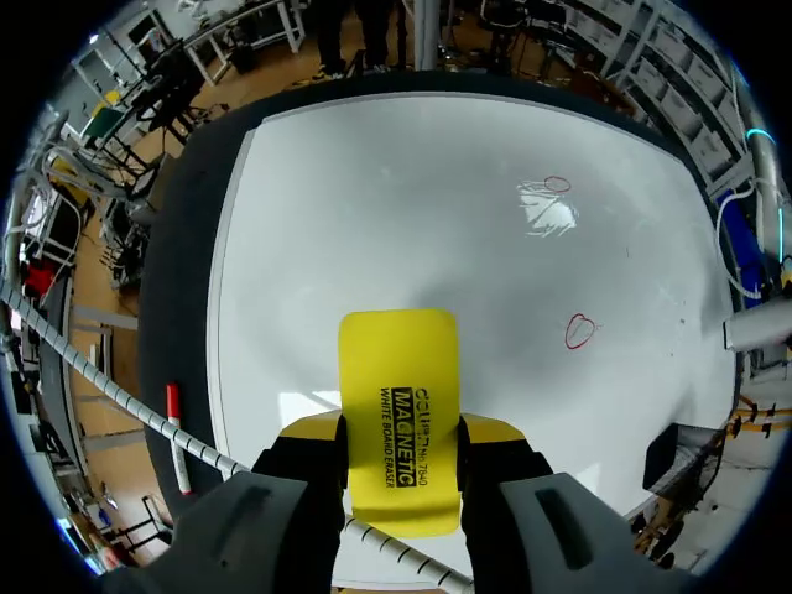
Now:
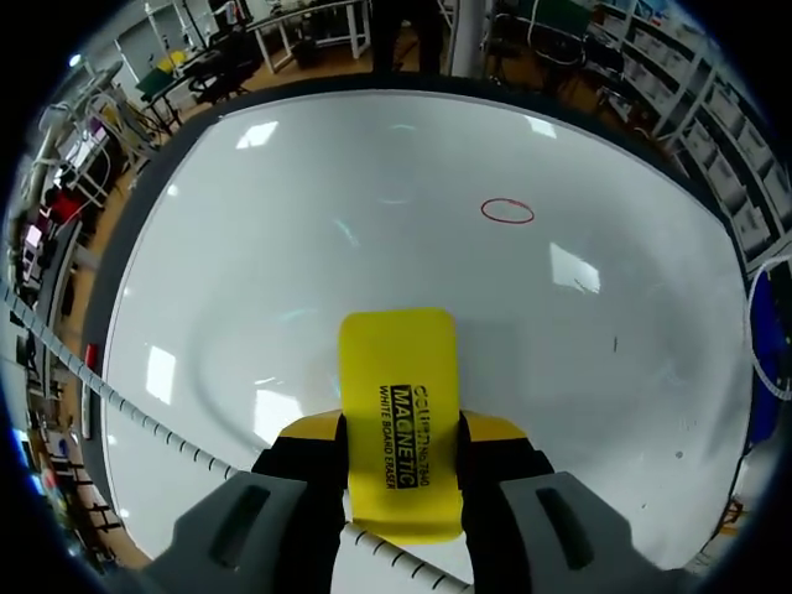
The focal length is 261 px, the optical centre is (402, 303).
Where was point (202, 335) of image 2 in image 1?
[389, 304]
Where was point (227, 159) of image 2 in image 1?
[312, 156]
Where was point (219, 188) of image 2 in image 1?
[327, 183]
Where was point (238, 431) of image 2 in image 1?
hidden
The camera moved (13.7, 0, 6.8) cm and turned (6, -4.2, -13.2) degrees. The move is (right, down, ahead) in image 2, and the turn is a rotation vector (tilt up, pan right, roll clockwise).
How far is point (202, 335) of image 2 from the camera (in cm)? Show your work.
Match in image 1: (389, 304)
Lens distortion: too large to triangulate
Estimated depth: about 13.7 cm
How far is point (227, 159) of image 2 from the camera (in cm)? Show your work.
Match in image 1: (312, 156)
Lens distortion: too large to triangulate
Estimated depth: about 19.3 cm
